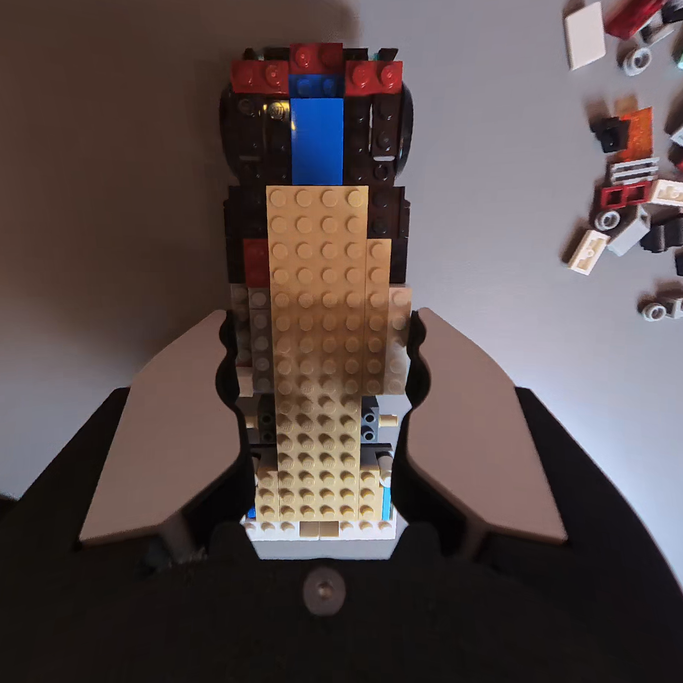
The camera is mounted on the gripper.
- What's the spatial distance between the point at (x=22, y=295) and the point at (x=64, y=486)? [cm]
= 13.0
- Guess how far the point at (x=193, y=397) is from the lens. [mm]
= 86
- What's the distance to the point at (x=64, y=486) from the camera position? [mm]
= 65
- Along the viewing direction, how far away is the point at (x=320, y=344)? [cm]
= 12.9
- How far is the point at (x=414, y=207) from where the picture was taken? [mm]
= 145
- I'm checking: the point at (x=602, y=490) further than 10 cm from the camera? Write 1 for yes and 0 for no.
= 0
